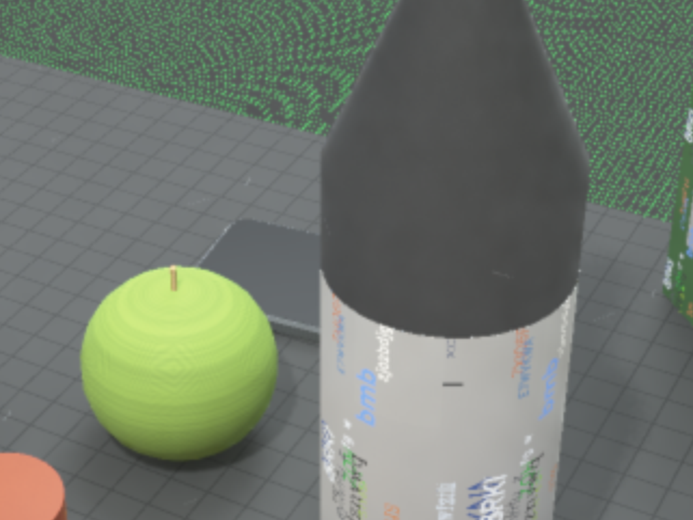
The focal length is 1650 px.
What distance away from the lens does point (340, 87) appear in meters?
2.267

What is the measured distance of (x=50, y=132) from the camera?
0.859 m

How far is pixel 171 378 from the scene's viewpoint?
60.6cm

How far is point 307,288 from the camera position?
28.85 inches

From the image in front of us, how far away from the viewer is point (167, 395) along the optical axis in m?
0.607

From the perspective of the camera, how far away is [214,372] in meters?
0.610

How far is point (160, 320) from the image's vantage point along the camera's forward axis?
0.612 metres

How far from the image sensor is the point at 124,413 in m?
0.614
